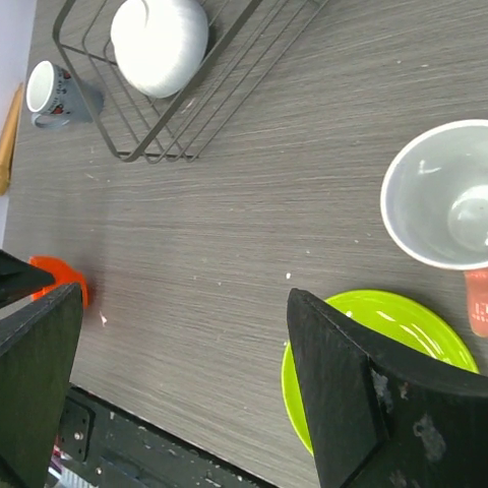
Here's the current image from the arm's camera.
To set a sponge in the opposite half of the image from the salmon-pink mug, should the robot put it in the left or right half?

left

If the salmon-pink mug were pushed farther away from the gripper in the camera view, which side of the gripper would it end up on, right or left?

right

